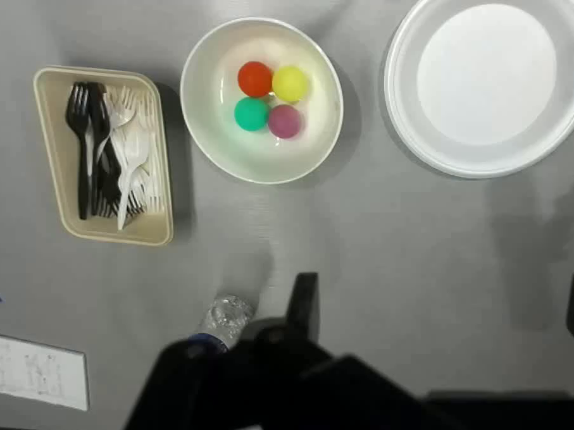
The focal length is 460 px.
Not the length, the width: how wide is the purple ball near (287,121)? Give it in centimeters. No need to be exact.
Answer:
around 4 centimeters
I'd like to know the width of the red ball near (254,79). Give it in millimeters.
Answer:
around 38 millimeters
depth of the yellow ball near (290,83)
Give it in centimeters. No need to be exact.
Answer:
around 51 centimeters
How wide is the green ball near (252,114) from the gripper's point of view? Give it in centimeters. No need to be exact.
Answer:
around 4 centimeters
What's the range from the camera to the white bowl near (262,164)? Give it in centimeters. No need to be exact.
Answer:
around 55 centimeters
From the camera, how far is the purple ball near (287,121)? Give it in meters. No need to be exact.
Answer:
around 0.53 meters
